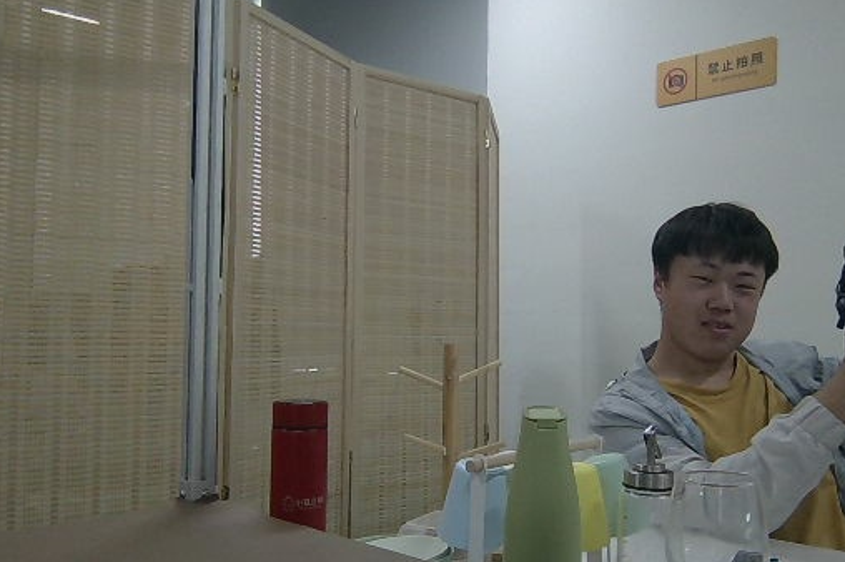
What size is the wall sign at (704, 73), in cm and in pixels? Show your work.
Actual size ≈ 37.8 cm
Edges: (658, 83), (776, 60)
Size in pixels = √((776 - 658)² + (83 - 60)²) = 120 px
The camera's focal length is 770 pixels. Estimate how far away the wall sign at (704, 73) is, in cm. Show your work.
Distance from the camera = focal length × actual size / size in pixels = 770 × 37.8 / 120 = 242.5 cm
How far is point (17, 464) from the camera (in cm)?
125.9
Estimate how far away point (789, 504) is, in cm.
110.0
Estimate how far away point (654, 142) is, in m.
2.610
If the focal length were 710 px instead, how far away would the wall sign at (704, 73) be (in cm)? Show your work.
Distance from the camera = focal length × actual size / size in pixels = 710 × 37.8 / 120 = 223.6 cm
